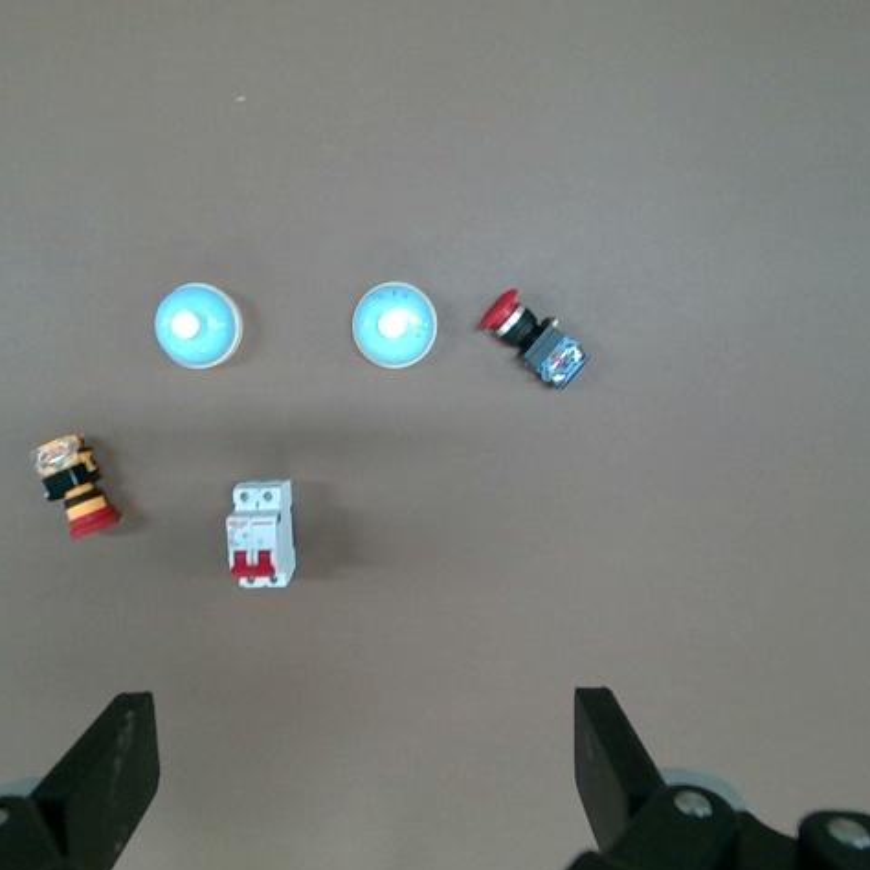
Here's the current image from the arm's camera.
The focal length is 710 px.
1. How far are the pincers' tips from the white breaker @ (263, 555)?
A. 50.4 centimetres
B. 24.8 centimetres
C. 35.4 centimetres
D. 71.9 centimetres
C
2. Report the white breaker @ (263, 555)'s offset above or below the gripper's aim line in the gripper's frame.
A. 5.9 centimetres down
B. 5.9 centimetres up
A
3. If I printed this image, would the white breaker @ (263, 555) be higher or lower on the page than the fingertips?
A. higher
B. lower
A
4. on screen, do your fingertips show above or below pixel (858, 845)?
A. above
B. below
A
